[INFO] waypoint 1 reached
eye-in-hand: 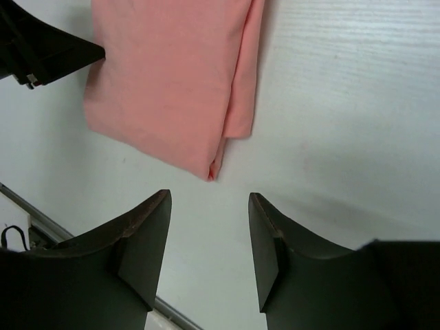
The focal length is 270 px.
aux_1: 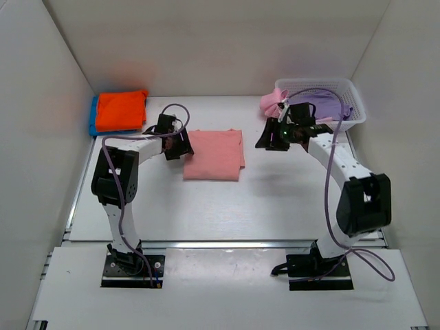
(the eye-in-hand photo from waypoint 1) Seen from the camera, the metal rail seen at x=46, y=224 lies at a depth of 23.2 inches.
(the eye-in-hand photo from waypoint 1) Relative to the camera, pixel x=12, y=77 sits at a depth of 21.3 inches.
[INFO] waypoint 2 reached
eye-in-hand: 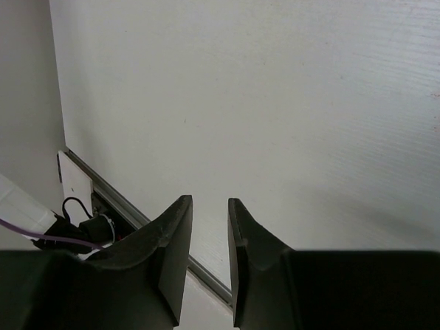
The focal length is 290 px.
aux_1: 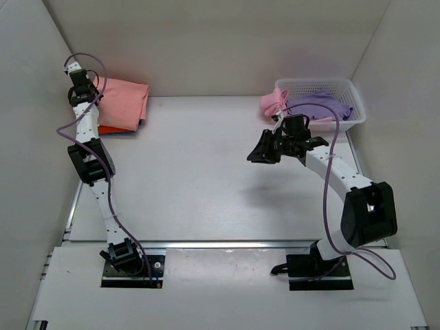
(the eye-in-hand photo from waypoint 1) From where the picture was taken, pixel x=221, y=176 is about 12.5 inches away.
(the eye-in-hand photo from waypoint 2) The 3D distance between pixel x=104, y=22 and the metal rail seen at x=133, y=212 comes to 13.1 inches.
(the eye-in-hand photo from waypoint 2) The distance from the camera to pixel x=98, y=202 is 25.6 inches.
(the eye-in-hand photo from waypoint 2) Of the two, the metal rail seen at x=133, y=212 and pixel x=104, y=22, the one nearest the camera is pixel x=104, y=22.
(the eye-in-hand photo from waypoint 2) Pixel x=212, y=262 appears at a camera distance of 16.1 inches.
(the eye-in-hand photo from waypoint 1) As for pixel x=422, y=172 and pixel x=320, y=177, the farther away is pixel x=320, y=177.
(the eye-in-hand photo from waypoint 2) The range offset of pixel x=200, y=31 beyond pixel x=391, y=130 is 4.5 inches.
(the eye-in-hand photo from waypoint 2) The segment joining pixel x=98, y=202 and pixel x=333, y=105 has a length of 22.4 inches.
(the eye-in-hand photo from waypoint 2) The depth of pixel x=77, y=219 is 30.5 inches.
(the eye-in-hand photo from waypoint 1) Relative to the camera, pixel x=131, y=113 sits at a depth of 13.8 inches.
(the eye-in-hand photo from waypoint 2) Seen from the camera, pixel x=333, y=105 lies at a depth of 9.3 inches.
